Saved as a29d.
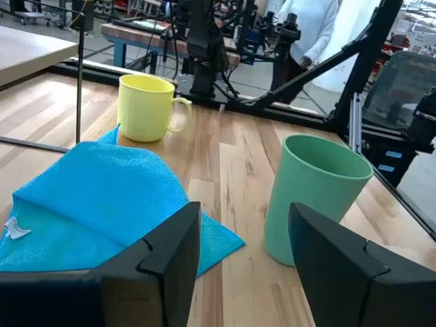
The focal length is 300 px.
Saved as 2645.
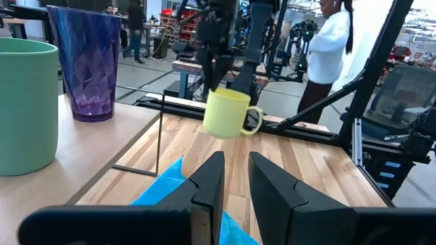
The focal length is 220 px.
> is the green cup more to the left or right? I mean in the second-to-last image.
right
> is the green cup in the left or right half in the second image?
left
